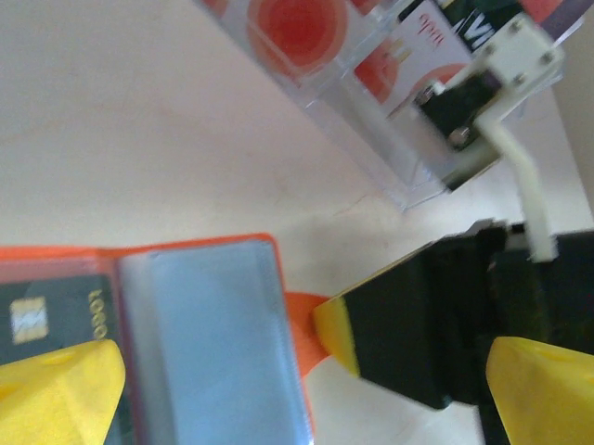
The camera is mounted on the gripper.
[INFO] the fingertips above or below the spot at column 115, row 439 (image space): Above.
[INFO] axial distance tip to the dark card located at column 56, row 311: 3 cm.
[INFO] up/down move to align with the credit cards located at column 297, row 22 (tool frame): Up by 8 cm.
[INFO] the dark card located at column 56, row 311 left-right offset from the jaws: Left by 9 cm.
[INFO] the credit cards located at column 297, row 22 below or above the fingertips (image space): Above.
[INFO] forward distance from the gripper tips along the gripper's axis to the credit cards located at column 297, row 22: 15 cm.
